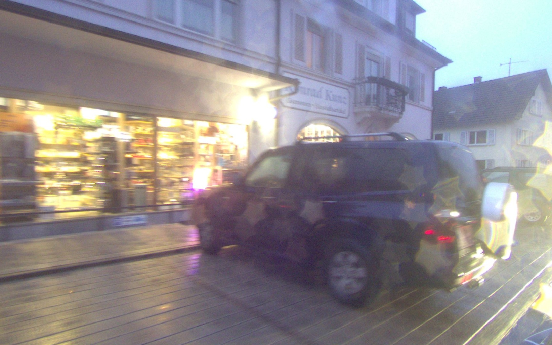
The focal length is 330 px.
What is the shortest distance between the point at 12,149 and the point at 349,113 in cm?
1048

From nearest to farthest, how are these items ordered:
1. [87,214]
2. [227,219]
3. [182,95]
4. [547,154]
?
[227,219] < [87,214] < [182,95] < [547,154]

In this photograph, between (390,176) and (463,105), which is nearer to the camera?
(390,176)

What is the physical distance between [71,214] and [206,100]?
3.98 meters

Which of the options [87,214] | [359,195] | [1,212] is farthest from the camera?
[87,214]

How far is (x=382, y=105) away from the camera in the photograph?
14.7m

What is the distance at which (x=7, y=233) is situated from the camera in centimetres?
567

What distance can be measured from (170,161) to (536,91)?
103ft

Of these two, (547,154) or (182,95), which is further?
(547,154)

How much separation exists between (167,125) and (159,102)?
0.53m

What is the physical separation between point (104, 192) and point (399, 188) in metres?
6.57

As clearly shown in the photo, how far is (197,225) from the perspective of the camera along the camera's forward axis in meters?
5.96

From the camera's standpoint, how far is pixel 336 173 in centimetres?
407

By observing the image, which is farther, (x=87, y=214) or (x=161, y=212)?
(x=161, y=212)

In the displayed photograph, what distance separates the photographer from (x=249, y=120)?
31.2ft

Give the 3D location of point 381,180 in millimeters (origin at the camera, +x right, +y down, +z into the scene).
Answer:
(1253, 92, 3979)

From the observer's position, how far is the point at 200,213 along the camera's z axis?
5.90 metres

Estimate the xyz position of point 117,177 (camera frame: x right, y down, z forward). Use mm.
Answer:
(-3620, 106, 7545)

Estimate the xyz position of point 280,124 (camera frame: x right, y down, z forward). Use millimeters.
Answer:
(128, -1457, 10431)

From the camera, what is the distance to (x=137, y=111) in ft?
24.3

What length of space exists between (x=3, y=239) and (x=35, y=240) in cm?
47

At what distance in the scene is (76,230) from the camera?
6.41 m

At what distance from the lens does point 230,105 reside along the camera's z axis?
29.9 ft
